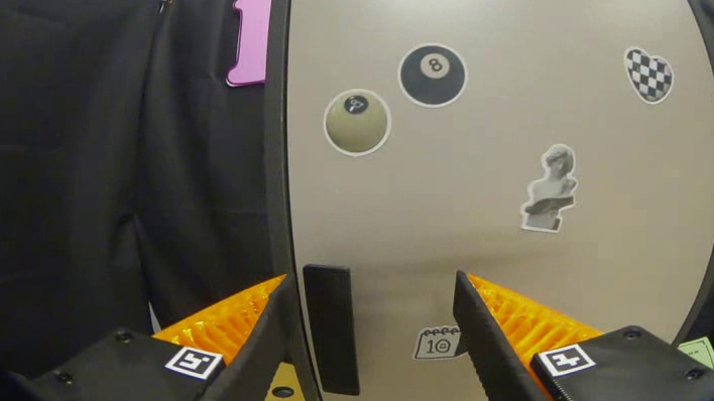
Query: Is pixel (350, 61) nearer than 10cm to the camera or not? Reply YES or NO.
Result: NO
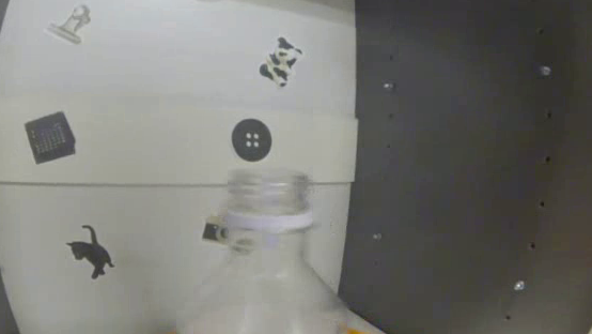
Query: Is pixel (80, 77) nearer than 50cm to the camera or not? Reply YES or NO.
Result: YES
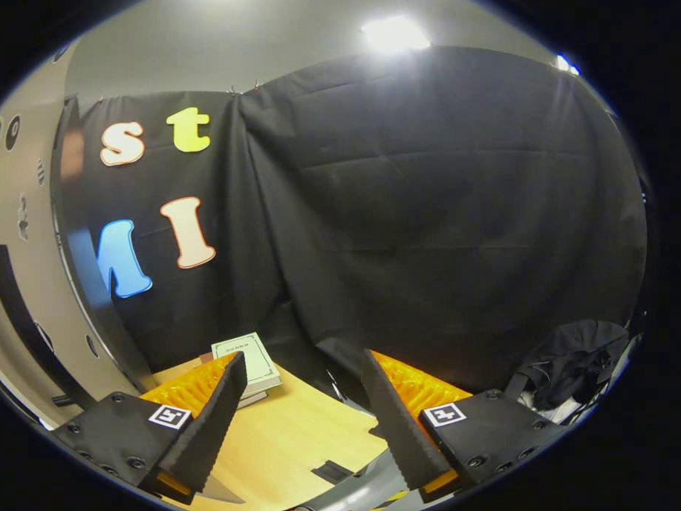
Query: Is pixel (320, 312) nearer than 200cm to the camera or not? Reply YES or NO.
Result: YES
